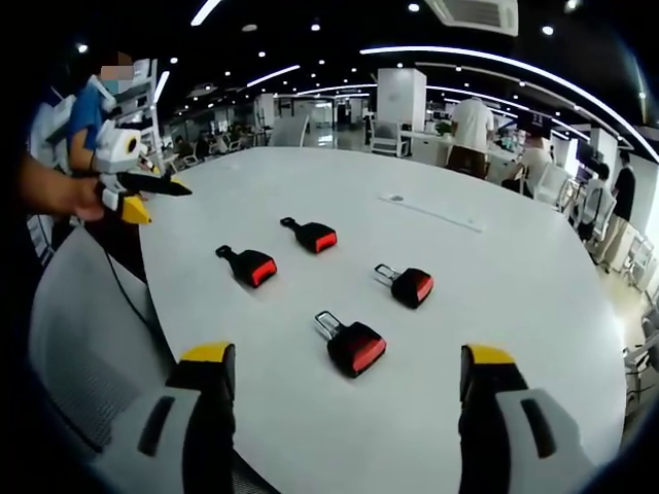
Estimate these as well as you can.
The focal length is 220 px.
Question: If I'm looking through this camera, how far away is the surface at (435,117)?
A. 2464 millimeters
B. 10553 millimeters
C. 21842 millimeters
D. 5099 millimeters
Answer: D

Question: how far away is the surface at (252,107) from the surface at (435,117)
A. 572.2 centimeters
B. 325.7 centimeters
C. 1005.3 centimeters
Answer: A

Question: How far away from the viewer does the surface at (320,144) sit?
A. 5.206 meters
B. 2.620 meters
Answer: A

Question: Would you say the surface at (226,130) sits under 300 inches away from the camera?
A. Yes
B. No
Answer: A

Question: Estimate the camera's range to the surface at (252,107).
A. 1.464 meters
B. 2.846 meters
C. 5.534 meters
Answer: C

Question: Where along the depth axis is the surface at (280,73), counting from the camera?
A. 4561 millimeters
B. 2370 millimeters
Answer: A

